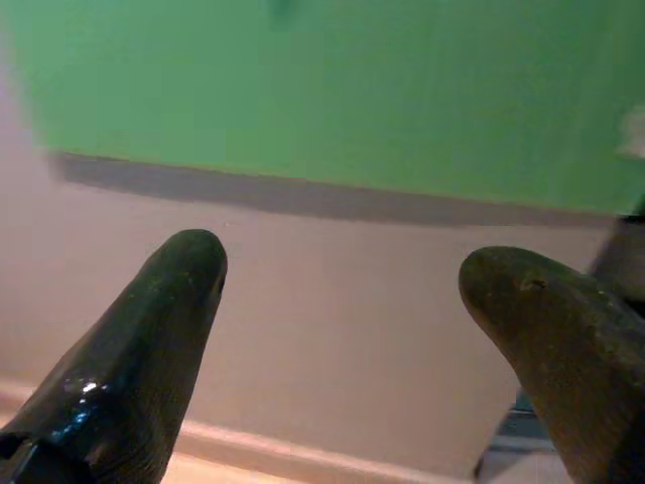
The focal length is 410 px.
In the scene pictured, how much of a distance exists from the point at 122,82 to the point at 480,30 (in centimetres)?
30.0

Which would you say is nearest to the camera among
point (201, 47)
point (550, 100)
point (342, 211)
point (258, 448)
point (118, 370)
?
point (118, 370)

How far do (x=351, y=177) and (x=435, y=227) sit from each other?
0.091m

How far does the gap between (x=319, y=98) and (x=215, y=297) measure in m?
0.266

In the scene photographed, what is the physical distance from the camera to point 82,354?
0.059 meters

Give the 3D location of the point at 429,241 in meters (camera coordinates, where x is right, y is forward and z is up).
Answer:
(0.101, 0.384, -0.004)

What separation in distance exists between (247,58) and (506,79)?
0.195m

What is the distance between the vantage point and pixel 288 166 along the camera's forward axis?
0.367 metres

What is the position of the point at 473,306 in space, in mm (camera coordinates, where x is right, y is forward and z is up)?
(36, 97, -16)

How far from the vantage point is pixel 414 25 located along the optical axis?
0.924 feet

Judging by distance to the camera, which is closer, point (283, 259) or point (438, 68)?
point (438, 68)

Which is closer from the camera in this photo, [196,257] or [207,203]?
[196,257]

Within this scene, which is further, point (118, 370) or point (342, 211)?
point (342, 211)

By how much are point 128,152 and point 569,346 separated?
1.394 ft

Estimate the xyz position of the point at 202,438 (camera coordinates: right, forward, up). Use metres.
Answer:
(-0.216, 0.733, -0.361)

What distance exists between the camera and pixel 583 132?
290mm

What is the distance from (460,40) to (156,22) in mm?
237

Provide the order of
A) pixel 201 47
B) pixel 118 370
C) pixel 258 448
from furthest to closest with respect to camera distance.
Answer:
1. pixel 258 448
2. pixel 201 47
3. pixel 118 370

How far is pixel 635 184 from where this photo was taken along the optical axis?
0.988ft

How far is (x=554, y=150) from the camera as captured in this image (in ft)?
0.992

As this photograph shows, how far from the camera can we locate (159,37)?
1.099 ft

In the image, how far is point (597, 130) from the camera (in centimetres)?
28.7

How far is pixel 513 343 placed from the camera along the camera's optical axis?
0.274ft
